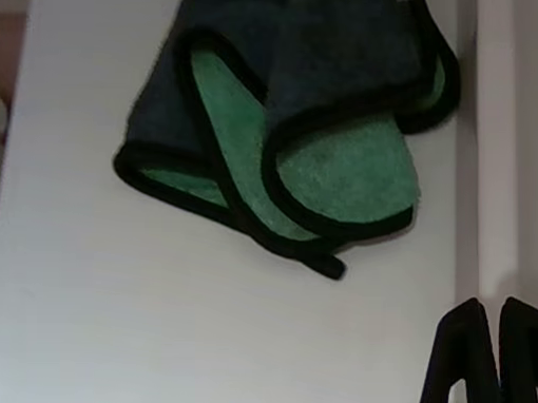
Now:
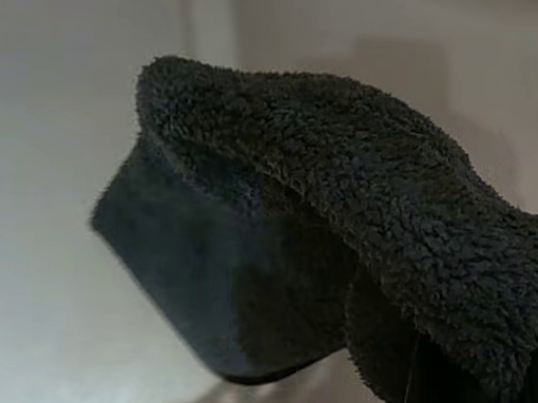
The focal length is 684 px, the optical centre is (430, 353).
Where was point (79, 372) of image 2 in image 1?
[305, 364]
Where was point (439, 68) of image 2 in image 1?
out of view
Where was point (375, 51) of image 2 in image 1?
out of view
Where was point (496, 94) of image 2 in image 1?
out of view
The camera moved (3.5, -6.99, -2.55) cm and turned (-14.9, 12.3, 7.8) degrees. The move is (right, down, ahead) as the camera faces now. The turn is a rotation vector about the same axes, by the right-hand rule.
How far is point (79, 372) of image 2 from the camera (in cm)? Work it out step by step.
In image 1: (305, 364)
Lens distortion: small
Without the rotation = (305, 364) rotated by (14.9, -12.3, -7.8) degrees = (128, 207)
Disparity in y = 207 − 372 = -165 px
Pixels from centre = 207 − 353 = -146 px
Depth = (focal length × move down − pixels from centre × move ahead) ÷ disparity = (684 × (-6.99) − (-146) × (-2.55)) ÷ (-165) = (-4781.16 − 372.3) ÷ (-165) = -5153.46 ÷ (-165) = 31.2 cm
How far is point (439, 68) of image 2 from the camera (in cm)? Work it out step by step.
In image 1: out of view, so can't triangulate
Depth ≈ 39.9 cm
